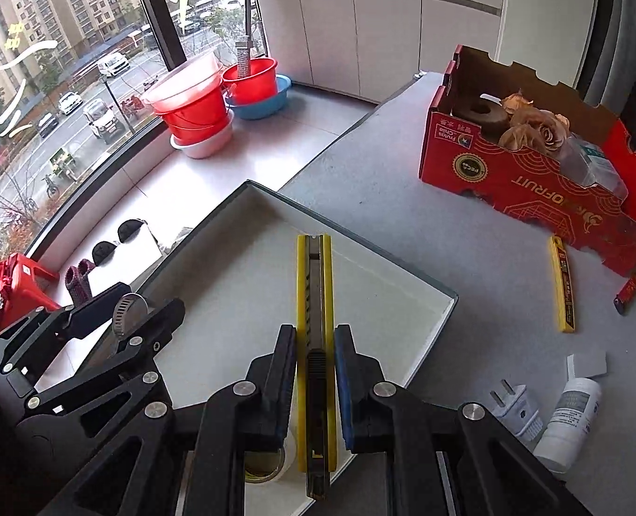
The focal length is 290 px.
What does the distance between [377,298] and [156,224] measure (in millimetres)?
1094

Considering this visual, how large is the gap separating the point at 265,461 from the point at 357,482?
0.065m

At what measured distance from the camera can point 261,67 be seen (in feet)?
4.050

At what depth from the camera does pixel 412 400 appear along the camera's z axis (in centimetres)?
7.3

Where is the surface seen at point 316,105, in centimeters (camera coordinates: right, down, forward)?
(-0.7, -78.1, 132.6)

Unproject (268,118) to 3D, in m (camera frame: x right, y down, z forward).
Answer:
(-0.247, -0.701, 1.317)

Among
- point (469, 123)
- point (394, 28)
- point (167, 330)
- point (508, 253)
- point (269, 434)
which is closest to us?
point (269, 434)

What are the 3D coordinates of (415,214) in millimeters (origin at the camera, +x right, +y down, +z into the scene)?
(92, -41, 261)

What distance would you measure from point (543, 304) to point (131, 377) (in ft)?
0.984

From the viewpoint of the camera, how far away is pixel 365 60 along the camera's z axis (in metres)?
1.025

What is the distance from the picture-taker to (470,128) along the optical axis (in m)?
0.198

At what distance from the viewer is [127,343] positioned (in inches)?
4.36

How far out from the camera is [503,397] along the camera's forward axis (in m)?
0.160

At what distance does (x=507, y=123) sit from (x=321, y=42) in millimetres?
1158

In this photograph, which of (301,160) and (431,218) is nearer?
(431,218)

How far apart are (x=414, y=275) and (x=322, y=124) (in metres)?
1.211

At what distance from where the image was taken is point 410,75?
3.141 ft

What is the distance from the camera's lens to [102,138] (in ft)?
3.376

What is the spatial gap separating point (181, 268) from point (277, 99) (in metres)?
1.312

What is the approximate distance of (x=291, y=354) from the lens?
9.9cm

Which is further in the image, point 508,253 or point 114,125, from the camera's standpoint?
point 114,125

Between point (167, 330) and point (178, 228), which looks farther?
point (178, 228)

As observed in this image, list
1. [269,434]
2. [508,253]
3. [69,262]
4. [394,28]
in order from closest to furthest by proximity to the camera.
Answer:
[269,434] < [508,253] < [394,28] < [69,262]
